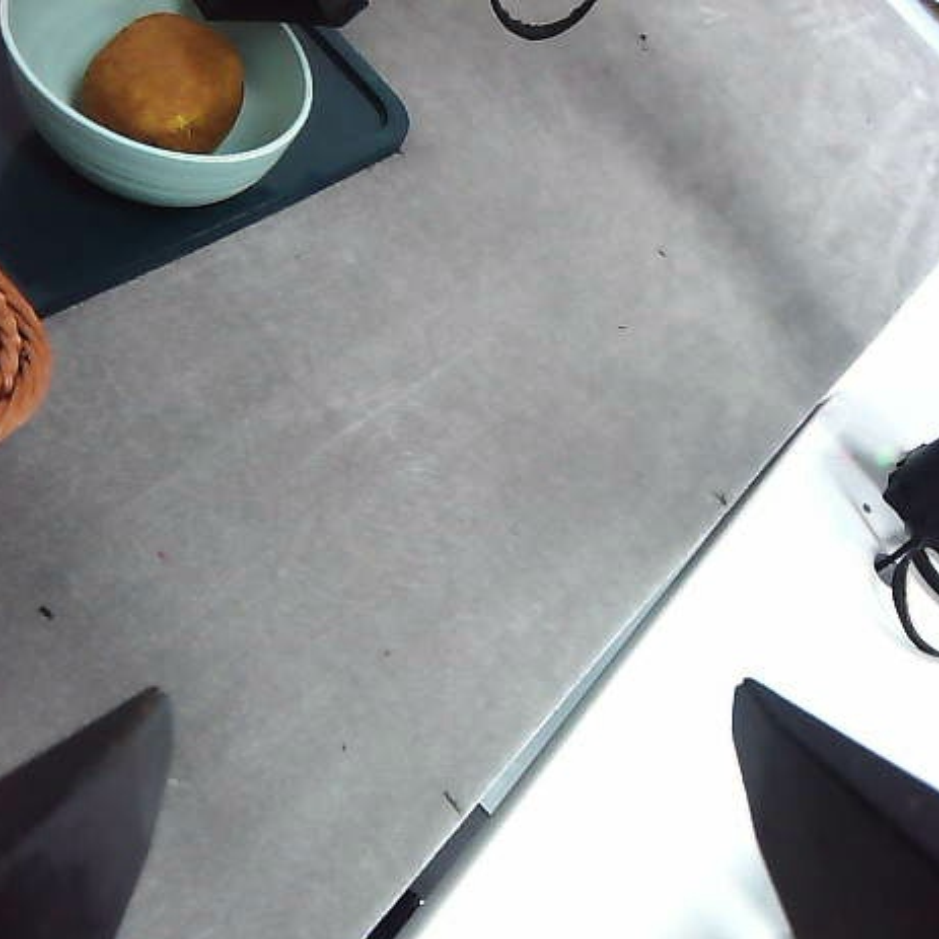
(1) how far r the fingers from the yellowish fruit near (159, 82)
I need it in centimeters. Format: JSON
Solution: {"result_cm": 34}
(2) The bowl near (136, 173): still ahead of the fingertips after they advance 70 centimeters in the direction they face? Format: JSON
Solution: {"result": false}
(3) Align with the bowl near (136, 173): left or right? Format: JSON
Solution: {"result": "left"}
